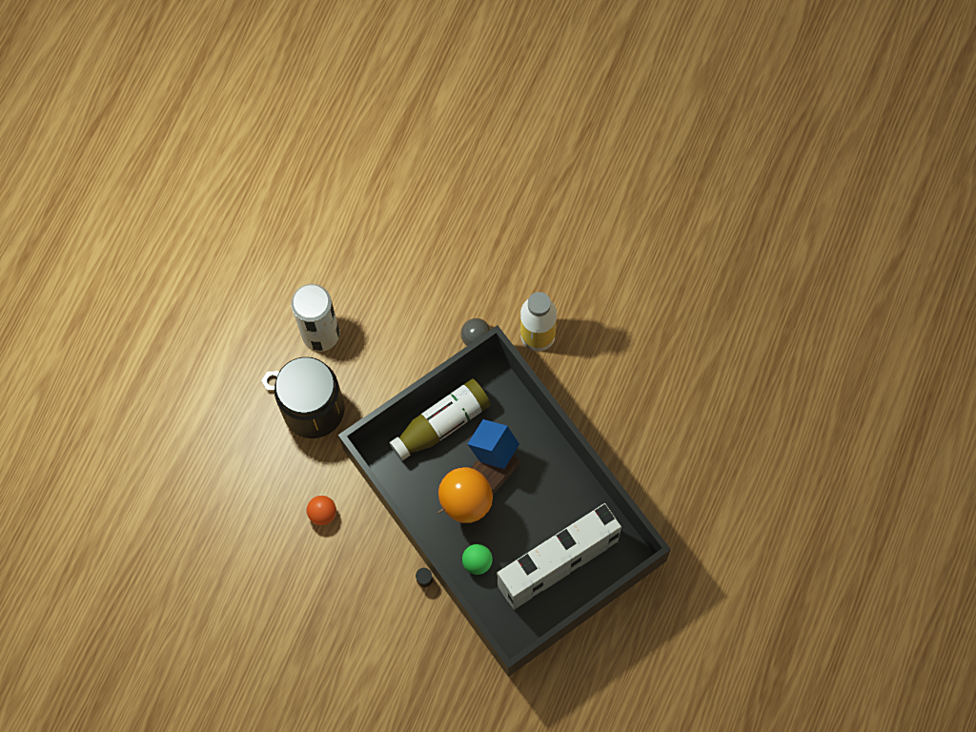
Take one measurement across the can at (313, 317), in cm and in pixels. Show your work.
Actual span: about 5.0 cm
Edge pixels: (297, 323), (334, 311)
Span in pixels = sqrt((334 - 297)^2 + (323 - 311)^2) = 39 px
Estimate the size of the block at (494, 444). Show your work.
Actual span: about 5.8 cm
Edge pixels: (474, 432), (512, 455)
Span in pixels = sqrt((512 - 474)^2 + (455 - 432)^2) = 44 px
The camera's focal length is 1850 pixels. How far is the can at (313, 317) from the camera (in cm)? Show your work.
Distance from the camera = focal length * actual span / span in pixels = 1850 * 5.0 / 39 = 237.2 cm
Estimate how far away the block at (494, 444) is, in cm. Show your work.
Distance from the camera = focal length * actual span / span in pixels = 1850 * 5.8 / 44 = 243.9 cm
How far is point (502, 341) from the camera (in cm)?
247.7
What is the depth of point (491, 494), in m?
2.408
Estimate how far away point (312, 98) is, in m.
2.672
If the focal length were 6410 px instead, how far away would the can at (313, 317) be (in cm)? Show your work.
Distance from the camera = focal length * actual span / span in pixels = 6410 * 5.0 / 39 = 821.8 cm
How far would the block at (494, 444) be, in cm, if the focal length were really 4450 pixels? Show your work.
Distance from the camera = focal length * actual span / span in pixels = 4450 * 5.8 / 44 = 586.6 cm
